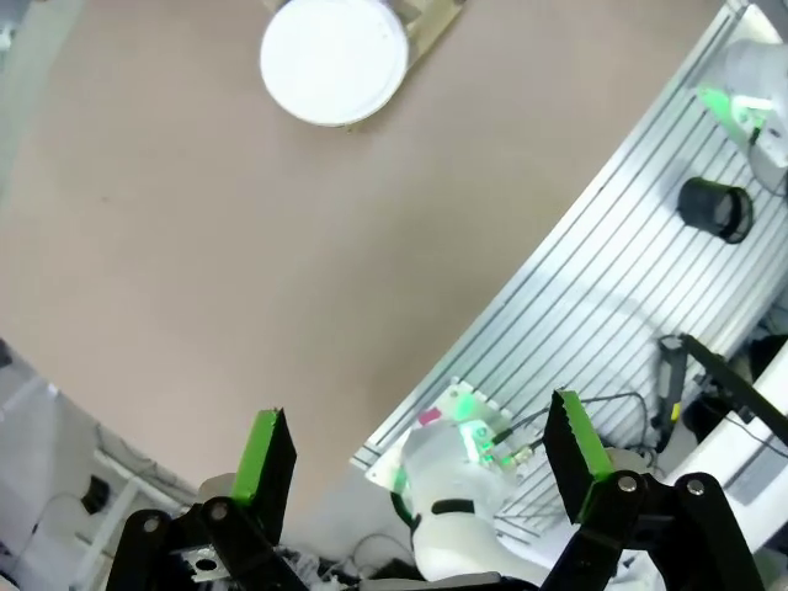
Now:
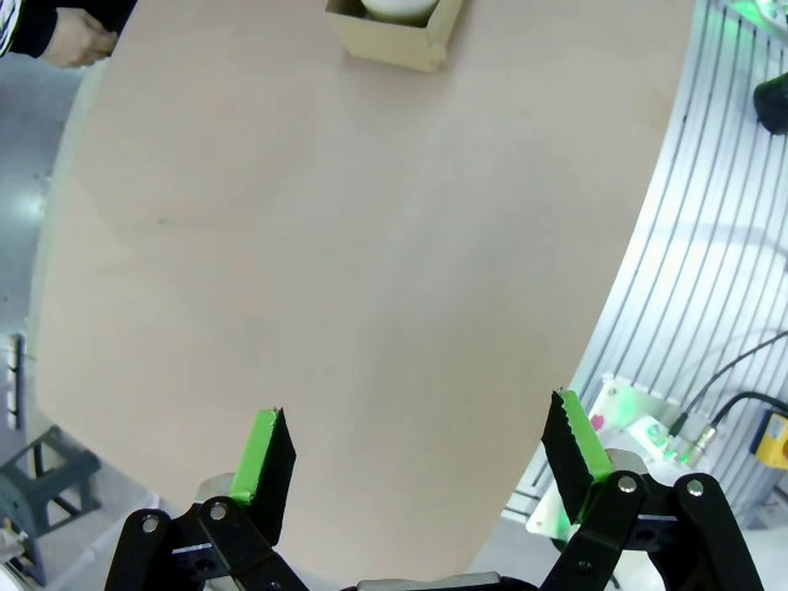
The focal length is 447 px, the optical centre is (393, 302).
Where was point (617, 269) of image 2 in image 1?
[466, 327]
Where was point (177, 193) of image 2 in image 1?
[120, 173]
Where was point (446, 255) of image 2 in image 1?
[329, 284]
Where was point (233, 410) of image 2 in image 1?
[146, 355]
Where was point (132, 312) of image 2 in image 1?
[72, 260]
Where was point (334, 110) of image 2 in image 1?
[264, 137]
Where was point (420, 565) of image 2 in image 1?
hidden
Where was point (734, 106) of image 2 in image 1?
[657, 190]
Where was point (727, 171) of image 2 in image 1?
[622, 245]
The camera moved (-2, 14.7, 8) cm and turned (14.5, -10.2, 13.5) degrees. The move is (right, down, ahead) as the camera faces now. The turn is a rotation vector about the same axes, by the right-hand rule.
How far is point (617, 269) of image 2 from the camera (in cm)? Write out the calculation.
Same point in image 1: (466, 327)
Lens distortion: too large to triangulate
Depth ~ 37.1 cm
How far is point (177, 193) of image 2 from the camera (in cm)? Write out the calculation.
Same point in image 1: (120, 173)
Lens distortion: too large to triangulate
Depth ~ 41.2 cm
